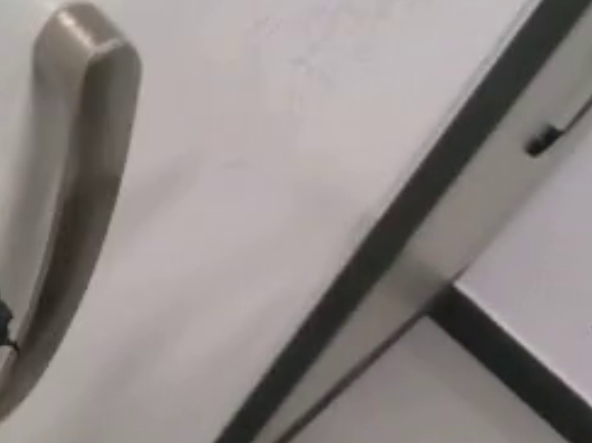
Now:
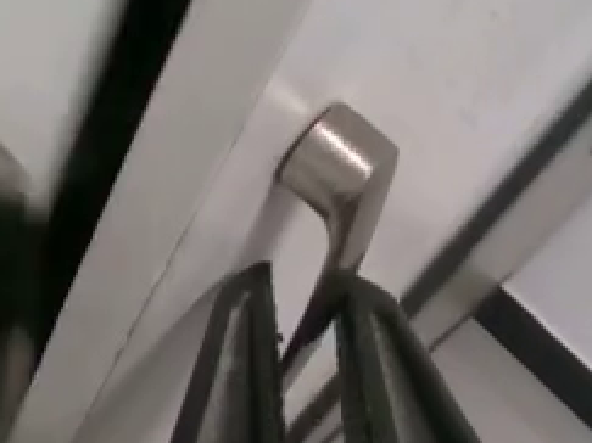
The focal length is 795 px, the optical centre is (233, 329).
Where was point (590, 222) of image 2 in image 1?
[540, 221]
